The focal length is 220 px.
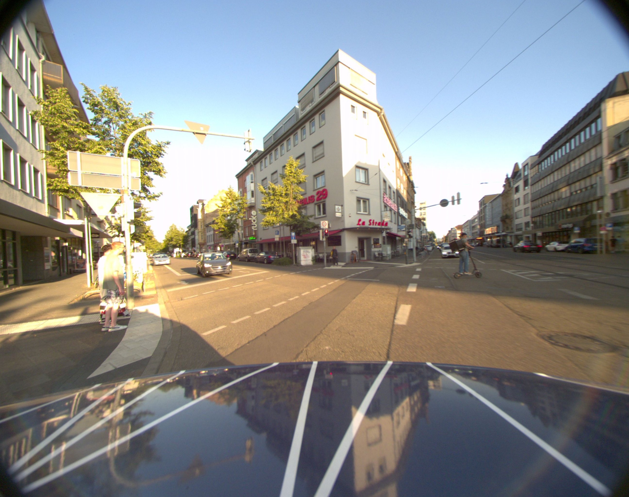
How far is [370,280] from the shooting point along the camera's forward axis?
9.85 metres

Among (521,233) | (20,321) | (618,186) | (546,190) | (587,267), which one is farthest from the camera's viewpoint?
(521,233)

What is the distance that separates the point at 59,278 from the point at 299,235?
18.1m

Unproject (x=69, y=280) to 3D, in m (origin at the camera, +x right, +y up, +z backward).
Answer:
(-15.53, -1.88, -13.94)

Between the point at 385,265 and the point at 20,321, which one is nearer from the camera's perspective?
the point at 20,321

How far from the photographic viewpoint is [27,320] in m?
5.60

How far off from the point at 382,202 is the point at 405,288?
725 inches

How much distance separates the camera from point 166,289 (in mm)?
10367

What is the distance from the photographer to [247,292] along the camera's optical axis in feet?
28.8

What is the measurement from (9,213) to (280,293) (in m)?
8.75

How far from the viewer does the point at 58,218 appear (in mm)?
16302

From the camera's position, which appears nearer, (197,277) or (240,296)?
(240,296)

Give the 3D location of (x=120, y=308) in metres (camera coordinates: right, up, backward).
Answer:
(-4.16, -1.22, -4.72)

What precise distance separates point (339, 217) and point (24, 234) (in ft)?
63.8

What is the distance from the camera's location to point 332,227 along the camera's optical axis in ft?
71.8

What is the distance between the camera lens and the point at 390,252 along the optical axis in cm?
2553

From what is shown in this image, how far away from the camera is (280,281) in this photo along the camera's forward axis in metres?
10.9

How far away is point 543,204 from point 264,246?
5319 centimetres

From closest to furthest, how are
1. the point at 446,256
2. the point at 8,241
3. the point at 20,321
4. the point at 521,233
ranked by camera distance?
the point at 20,321 < the point at 446,256 < the point at 8,241 < the point at 521,233

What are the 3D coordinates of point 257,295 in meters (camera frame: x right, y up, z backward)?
(-2.15, -1.63, -8.08)

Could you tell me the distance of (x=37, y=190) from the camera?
13388 mm

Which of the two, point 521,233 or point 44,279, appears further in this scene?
point 521,233

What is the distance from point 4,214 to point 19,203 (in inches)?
292
